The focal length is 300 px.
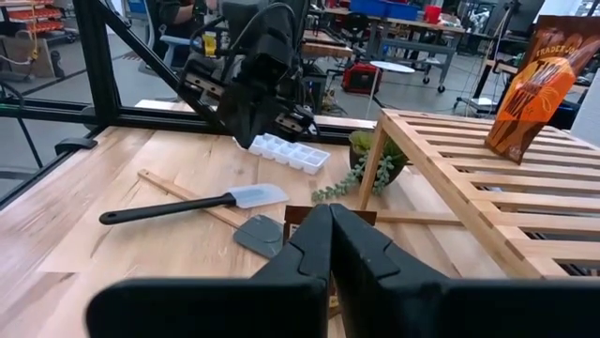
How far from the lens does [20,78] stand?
114.14 inches

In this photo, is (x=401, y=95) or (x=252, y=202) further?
(x=401, y=95)

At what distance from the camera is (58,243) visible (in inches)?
13.73

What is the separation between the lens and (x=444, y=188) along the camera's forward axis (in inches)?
9.46

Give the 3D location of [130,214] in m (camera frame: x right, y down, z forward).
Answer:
(-0.209, 0.054, 0.375)

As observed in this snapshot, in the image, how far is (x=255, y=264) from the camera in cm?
36.2

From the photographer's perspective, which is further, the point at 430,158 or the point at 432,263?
the point at 432,263

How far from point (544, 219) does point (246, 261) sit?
28.9cm

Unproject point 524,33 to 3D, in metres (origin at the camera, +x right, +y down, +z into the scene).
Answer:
(2.258, -1.385, 3.067)

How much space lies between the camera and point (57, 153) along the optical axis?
54.1 centimetres

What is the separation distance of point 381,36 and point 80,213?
420.3 centimetres

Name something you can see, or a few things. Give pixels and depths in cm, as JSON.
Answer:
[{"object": "ice tray", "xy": [292, 151], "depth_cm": 59.8}, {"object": "grey spatula", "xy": [261, 236], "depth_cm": 39.4}]

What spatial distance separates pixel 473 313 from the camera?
36 millimetres

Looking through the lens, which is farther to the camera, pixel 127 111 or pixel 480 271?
pixel 127 111

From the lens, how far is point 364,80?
3827 mm

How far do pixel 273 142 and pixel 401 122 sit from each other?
0.32m

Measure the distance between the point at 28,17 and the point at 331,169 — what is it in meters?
4.05

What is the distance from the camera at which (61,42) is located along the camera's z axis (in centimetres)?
352.3
